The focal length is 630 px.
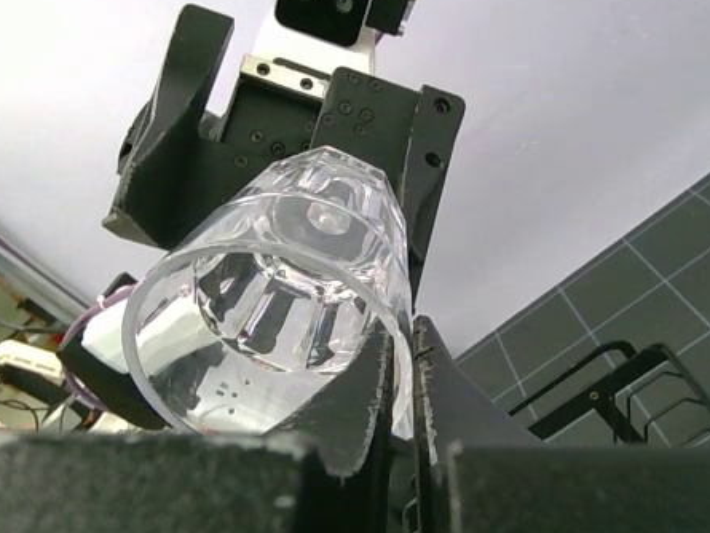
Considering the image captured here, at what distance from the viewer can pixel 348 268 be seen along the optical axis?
13.0cm

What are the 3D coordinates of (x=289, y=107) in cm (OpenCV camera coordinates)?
(-3.0, -7.3, 29.1)

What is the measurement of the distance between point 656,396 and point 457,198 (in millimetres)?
359

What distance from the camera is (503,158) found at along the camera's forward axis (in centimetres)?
81.1

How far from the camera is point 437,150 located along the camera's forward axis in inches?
10.45

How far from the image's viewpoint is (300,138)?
11.38 inches

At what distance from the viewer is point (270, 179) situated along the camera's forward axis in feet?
0.54

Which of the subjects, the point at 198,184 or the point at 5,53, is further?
the point at 5,53

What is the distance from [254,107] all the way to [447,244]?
0.61m

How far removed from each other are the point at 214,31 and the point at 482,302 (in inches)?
28.06

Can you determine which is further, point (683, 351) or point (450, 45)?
point (450, 45)

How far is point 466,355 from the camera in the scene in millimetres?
883

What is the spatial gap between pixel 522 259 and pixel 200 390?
2.575 ft

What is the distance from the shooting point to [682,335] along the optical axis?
645mm

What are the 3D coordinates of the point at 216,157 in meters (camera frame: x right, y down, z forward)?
(-0.059, -0.047, 0.273)

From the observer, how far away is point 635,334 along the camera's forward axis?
0.69 meters

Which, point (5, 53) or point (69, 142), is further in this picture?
point (69, 142)

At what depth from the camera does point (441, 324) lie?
36.61 inches

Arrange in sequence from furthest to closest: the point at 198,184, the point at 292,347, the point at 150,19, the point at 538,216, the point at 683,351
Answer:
the point at 538,216, the point at 150,19, the point at 683,351, the point at 198,184, the point at 292,347

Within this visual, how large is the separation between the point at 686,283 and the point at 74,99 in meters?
0.74

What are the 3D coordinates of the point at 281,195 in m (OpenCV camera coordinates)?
(-0.016, -0.016, 0.144)

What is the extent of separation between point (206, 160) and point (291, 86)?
0.168ft

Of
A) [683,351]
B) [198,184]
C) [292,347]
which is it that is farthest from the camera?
[683,351]
